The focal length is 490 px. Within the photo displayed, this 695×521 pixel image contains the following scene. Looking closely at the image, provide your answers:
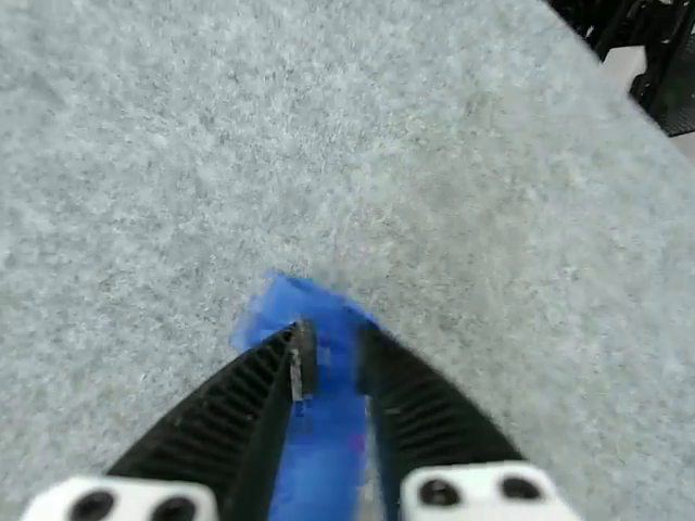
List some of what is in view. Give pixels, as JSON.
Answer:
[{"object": "blue shirt", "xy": [310, 309]}]

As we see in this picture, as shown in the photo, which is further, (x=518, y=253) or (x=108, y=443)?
(x=518, y=253)

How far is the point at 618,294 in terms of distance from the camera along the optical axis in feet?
0.756

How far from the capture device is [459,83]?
20.5cm

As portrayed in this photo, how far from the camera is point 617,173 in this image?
22.7cm

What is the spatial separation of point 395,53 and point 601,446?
0.196m

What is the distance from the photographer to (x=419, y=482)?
7.6cm

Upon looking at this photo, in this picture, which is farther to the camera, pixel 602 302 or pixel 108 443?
pixel 602 302

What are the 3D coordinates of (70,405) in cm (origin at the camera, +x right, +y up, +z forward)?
(-9.1, -5.2, 17.1)

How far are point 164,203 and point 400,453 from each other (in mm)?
133

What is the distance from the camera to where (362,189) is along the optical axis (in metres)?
0.192

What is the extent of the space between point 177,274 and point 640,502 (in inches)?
9.26

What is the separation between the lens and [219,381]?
4.11 inches

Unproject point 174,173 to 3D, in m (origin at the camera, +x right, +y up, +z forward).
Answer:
(-0.060, 0.030, 0.184)

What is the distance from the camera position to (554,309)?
0.721 feet

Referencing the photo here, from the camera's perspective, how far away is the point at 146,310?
0.590ft

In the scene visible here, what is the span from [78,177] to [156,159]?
0.027 m

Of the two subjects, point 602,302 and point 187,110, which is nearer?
point 187,110
